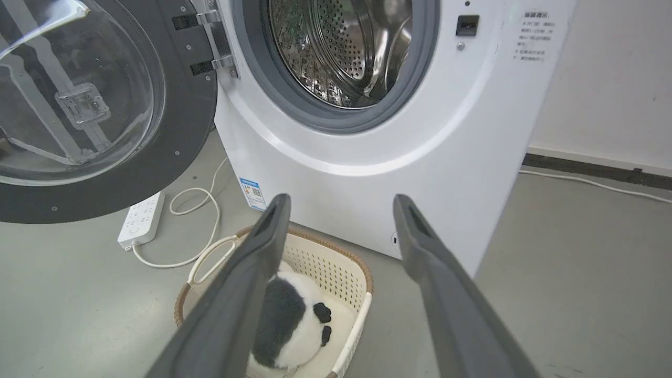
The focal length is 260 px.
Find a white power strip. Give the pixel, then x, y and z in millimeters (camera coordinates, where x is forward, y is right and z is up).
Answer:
[140,220], at (785, -602, -107)

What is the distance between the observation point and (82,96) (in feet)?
1.185

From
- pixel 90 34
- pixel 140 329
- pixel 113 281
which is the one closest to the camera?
pixel 90 34

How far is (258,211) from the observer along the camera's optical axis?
0.792 meters

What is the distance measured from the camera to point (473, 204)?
1.313ft

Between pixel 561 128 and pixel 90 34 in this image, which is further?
pixel 561 128

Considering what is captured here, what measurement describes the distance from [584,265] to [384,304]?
0.461 m

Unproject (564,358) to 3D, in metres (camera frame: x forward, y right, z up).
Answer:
(0.424, 0.399, -0.301)

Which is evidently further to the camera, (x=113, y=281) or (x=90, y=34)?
(x=113, y=281)

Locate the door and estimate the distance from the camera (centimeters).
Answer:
(184, 126), 47.5 centimeters

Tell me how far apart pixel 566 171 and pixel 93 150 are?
3.896 feet

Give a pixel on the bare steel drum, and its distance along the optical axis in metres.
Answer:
[341,48], 0.735 metres

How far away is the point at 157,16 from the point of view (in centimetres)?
38.1

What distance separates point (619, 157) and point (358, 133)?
820mm

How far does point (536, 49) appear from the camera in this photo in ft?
0.843

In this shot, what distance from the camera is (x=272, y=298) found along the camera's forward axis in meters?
0.430

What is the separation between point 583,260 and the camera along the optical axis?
0.562 metres

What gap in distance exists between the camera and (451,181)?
39.5cm

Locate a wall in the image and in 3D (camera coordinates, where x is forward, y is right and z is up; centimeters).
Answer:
(614, 79), at (61.6, 70.9, 27.1)

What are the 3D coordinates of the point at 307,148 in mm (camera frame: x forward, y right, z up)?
(528, -56, 77)

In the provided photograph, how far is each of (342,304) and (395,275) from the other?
0.142 meters
